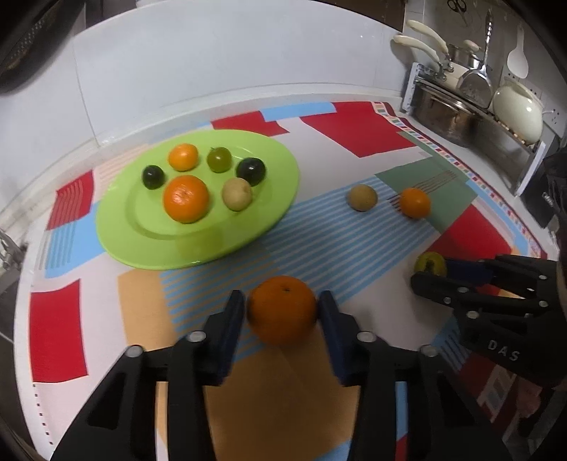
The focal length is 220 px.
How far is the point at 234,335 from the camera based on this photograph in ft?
0.289

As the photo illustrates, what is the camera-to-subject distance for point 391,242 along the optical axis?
177 mm

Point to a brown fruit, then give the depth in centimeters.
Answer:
(361, 198), 18.5 centimeters

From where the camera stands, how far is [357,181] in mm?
231

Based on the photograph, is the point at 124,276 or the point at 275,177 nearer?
the point at 124,276

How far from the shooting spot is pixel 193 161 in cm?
21.8

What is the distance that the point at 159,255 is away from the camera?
0.143 metres

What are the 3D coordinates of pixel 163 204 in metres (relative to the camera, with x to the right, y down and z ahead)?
(-0.096, -0.030, 0.158)

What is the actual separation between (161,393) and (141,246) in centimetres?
11.2

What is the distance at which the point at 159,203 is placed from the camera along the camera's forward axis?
0.193 metres

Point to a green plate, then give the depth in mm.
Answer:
[117, 227], 161 mm

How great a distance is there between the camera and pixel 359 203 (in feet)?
0.614

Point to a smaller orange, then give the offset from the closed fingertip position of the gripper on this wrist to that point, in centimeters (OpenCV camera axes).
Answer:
[415, 203], offset (13.1, -7.1, 5.0)

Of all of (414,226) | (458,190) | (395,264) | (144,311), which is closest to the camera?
(144,311)

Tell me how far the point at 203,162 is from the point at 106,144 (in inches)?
7.23

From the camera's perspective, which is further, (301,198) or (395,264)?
(301,198)

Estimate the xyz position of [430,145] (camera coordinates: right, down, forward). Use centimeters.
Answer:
(30.9, -19.6, 33.9)

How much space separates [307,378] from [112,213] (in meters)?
0.224

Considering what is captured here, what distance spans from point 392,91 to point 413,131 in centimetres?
17.1

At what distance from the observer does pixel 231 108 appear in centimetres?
30.0
